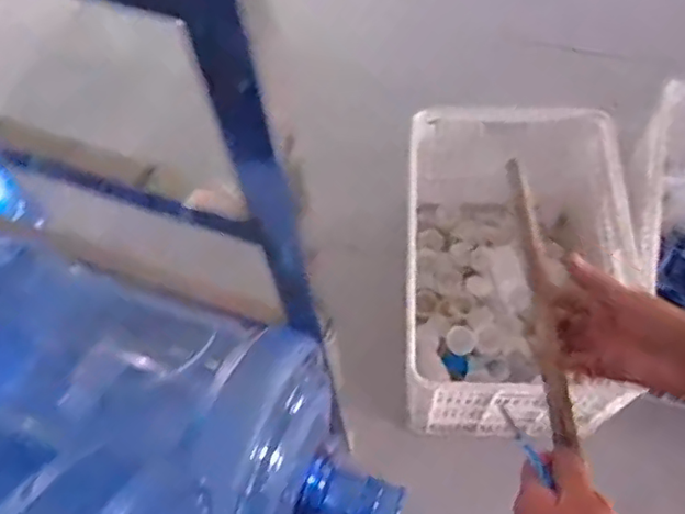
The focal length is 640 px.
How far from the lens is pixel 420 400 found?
1.26 meters

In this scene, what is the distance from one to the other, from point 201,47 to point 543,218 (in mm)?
1198

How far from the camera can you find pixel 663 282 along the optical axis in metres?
1.25

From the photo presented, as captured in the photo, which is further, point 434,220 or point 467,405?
point 434,220

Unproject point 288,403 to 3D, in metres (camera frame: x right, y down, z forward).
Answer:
(-0.051, 0.140, 0.617)

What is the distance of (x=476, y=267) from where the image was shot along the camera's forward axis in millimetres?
1421

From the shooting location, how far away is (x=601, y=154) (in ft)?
4.02

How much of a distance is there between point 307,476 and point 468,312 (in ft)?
2.71

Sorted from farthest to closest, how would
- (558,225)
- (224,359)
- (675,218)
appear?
1. (558,225)
2. (675,218)
3. (224,359)

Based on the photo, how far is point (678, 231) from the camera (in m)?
1.26

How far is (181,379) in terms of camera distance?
0.62m

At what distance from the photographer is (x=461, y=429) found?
4.248 ft

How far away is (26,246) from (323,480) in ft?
1.26

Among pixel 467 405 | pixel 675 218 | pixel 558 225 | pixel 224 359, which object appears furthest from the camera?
pixel 558 225

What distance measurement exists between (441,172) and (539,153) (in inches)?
8.71

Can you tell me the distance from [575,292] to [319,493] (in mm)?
304

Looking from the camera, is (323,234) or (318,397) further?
(323,234)

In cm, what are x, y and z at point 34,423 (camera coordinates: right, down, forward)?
(-31.4, 17.0, 67.5)

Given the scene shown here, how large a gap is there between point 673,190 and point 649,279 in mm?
234

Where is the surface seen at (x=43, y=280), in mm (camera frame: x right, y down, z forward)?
(-304, 24, 672)

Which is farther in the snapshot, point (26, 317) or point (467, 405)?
point (467, 405)

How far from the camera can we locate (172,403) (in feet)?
2.08

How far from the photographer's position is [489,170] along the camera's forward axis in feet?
4.52
